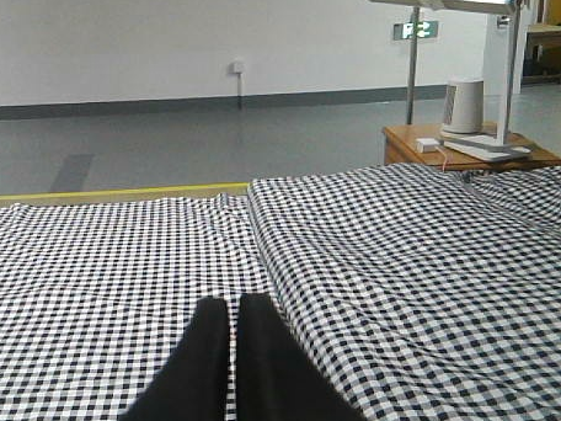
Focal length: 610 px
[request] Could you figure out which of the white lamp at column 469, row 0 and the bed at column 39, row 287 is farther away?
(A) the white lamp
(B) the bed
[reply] (A) the white lamp
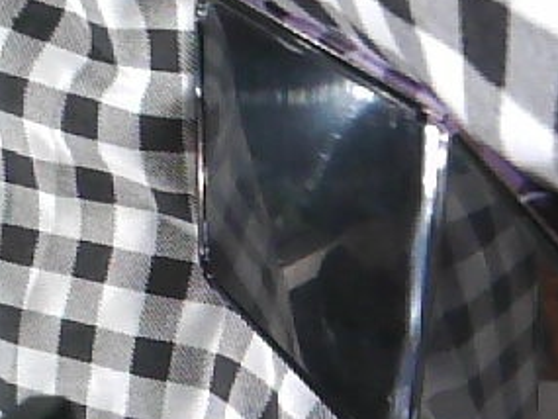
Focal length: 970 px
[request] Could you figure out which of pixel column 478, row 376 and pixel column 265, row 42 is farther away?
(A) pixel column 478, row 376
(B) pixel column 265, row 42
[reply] (B) pixel column 265, row 42
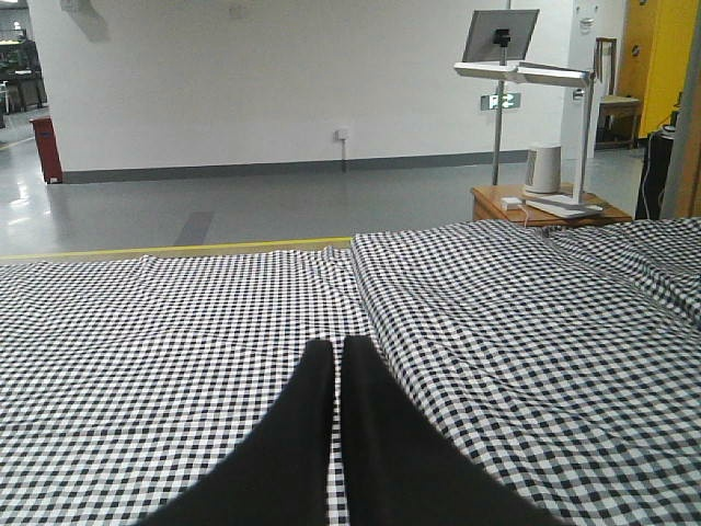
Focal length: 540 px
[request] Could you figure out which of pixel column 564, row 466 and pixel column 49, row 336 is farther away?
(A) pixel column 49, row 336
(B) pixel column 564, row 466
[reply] (A) pixel column 49, row 336
